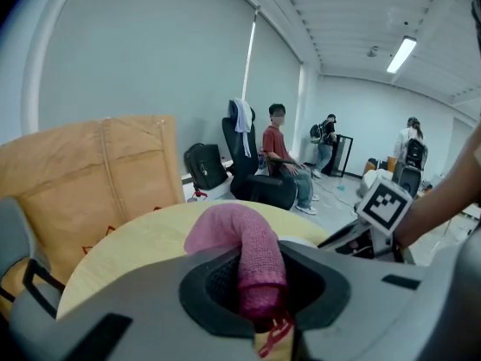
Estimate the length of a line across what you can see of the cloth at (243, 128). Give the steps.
Actual span ≈ 43.2 cm
Edges: (242, 100), (244, 150)
Span in pixels = √((244 - 242)² + (150 - 100)²) = 50 px
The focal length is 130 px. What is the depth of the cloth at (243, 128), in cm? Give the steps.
Depth = focal length × actual span / span in pixels = 130 × 43.2 / 50 = 112.3 cm
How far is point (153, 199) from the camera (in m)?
0.652
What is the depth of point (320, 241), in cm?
28.9
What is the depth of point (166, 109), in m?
0.802
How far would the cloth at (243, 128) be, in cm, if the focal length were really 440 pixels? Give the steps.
Depth = focal length × actual span / span in pixels = 440 × 43.2 / 50 = 380.2 cm
